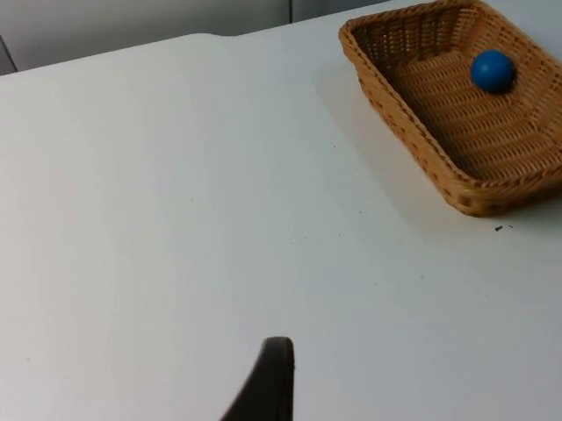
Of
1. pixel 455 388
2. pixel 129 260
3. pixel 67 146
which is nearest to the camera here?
pixel 455 388

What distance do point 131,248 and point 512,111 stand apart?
16.72 inches

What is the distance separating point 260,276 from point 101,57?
1.329 ft

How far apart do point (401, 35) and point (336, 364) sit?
404mm

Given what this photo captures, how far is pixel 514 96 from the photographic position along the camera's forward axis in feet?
1.972

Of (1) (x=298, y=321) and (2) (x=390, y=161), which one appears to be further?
(2) (x=390, y=161)

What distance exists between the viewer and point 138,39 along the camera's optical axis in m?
0.741

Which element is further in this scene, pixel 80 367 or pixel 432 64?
pixel 432 64

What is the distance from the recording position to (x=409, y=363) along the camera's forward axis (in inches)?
16.26

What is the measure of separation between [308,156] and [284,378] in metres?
0.483

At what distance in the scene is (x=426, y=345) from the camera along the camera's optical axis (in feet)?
1.387

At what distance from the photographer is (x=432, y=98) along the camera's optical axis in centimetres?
61.0

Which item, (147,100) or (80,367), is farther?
(147,100)

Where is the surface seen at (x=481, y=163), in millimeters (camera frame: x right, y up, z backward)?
(197, 56, -541)

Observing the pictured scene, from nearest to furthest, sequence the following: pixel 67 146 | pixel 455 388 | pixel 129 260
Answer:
pixel 455 388
pixel 129 260
pixel 67 146

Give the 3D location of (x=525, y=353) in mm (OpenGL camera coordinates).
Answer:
(185, -103, -416)

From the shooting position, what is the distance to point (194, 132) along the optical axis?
23.50 inches

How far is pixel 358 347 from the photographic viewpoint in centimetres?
42.2

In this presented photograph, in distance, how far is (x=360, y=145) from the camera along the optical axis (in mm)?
576

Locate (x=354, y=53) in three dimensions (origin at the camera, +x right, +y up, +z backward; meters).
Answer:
(0.075, 0.178, -0.579)

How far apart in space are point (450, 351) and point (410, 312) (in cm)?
4.2

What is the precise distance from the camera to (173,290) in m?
0.461

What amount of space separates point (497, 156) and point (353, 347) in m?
0.261
